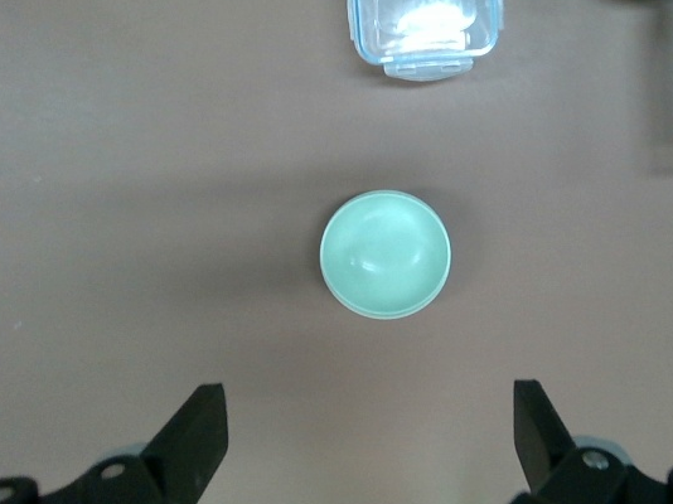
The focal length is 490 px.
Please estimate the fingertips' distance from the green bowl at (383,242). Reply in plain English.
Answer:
About 37.9 cm.
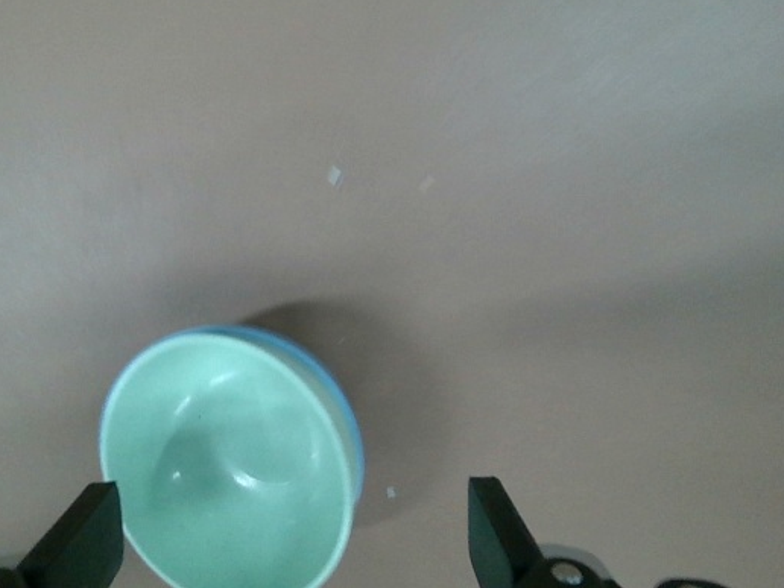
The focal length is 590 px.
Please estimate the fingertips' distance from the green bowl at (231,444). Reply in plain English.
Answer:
About 17.5 cm.
